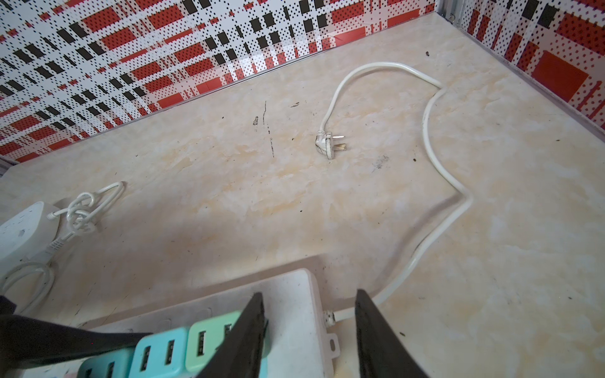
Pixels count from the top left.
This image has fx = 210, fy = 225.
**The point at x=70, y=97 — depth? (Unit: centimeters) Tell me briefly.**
The point at x=70, y=97 sits about 51.8cm away.

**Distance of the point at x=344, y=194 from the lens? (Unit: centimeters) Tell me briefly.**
I'd estimate 25.6cm.

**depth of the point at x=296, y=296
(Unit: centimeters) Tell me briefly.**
18.0cm from the camera.

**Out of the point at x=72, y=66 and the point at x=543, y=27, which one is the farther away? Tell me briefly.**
The point at x=72, y=66 is the more distant one.

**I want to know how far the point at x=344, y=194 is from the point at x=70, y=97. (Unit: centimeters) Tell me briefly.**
Roughly 70.8cm.

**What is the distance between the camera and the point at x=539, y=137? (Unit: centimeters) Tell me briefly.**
Depth: 22.9cm.

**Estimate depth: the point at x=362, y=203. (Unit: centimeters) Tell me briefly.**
Around 24.4cm.

